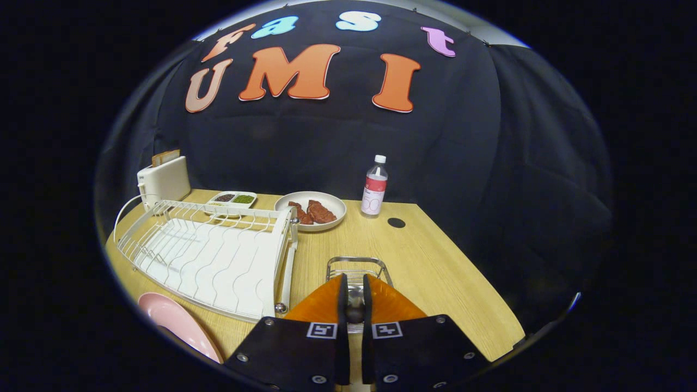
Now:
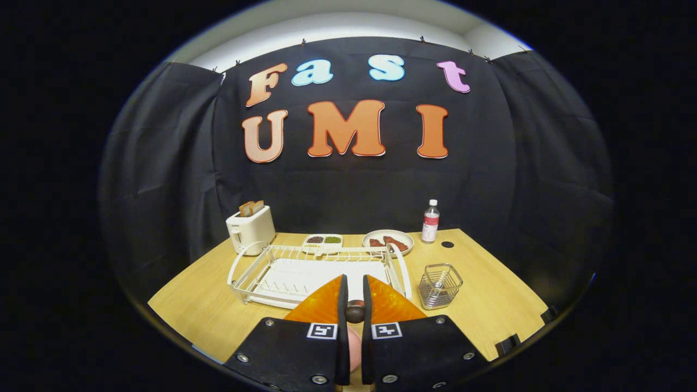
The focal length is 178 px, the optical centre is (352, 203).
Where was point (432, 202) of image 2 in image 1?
[379, 159]
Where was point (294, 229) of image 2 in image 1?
[213, 186]
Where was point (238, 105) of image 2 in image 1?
[196, 62]
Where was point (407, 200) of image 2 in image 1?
[351, 158]
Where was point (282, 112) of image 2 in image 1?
[227, 61]
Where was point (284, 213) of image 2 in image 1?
[209, 167]
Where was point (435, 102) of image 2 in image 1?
[407, 54]
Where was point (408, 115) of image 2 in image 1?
[369, 62]
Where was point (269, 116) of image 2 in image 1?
[215, 67]
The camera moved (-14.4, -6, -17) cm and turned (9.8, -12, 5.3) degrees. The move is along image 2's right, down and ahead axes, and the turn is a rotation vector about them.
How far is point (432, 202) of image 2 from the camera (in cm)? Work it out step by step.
Match in image 1: (379, 159)
Lens distortion: too large to triangulate
Estimated depth ≈ 60.9 cm
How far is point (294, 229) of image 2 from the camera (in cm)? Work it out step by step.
Match in image 1: (213, 186)
Lens distortion: too large to triangulate
Estimated depth ≈ 87.3 cm
